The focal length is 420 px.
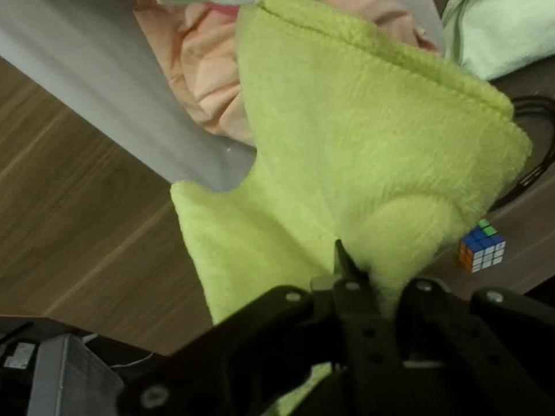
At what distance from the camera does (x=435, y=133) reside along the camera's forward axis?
12.4 cm

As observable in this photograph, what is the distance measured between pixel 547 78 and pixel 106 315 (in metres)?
0.702

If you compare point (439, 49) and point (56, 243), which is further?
point (56, 243)

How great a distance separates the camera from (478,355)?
89 millimetres

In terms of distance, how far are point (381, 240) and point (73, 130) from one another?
0.397 m

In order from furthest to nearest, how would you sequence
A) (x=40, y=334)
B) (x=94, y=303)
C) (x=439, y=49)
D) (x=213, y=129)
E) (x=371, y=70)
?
(x=40, y=334) > (x=94, y=303) > (x=213, y=129) > (x=439, y=49) > (x=371, y=70)

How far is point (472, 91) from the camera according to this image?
0.120 m

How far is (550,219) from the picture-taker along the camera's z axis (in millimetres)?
780

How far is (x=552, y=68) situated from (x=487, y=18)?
0.163 metres

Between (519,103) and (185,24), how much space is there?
0.452m

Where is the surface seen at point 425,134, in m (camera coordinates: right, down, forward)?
(0.044, -0.022, 0.125)

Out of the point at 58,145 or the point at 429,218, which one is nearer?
the point at 429,218

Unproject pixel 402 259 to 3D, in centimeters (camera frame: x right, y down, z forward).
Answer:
(3.9, 1.6, 13.2)

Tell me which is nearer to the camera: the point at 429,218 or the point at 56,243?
the point at 429,218

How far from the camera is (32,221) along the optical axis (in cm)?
49.8

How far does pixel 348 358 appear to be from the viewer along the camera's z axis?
89 mm

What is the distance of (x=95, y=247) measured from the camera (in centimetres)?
54.7

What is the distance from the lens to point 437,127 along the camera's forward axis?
123 mm

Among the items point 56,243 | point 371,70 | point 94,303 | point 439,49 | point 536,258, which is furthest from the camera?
point 536,258

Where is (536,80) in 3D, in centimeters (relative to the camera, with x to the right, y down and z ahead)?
(34.4, -16.9, 55.6)

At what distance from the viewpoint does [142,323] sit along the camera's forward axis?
0.670 meters

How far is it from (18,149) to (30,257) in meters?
0.159

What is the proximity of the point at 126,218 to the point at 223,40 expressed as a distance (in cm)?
25.9
